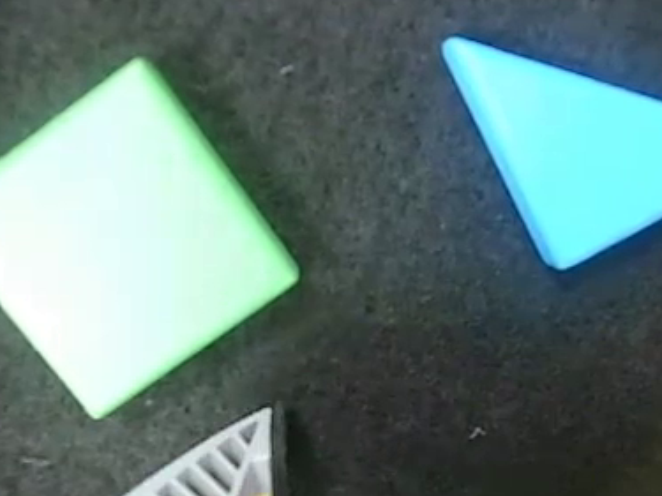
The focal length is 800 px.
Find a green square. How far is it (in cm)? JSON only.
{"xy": [110, 233], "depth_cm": 10.6}
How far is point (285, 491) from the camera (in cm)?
11.7
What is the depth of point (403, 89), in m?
0.112
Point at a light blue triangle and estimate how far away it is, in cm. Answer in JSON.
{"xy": [597, 147], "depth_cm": 10.5}
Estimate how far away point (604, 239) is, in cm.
10.8
